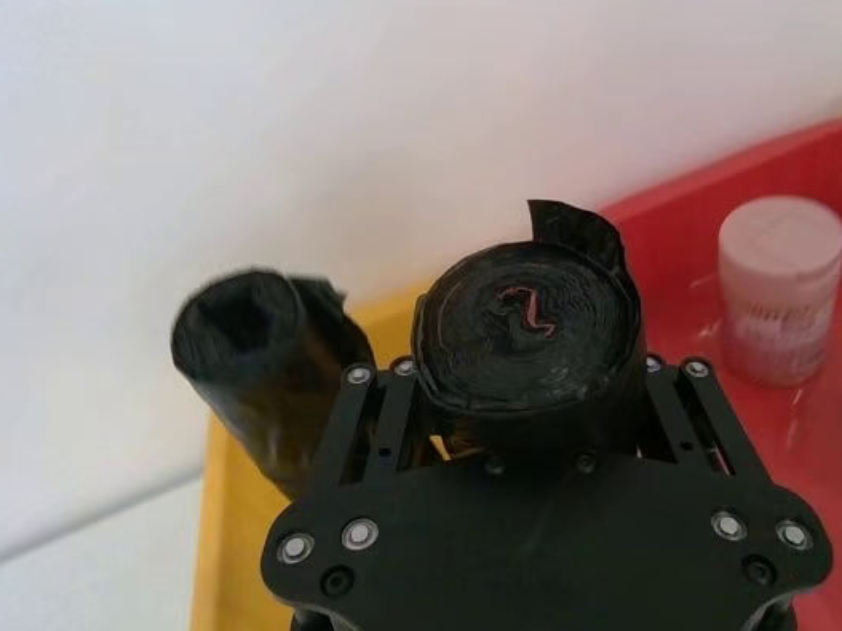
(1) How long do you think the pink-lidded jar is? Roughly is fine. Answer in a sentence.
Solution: Judging from the image, the pink-lidded jar is about 9 centimeters long.
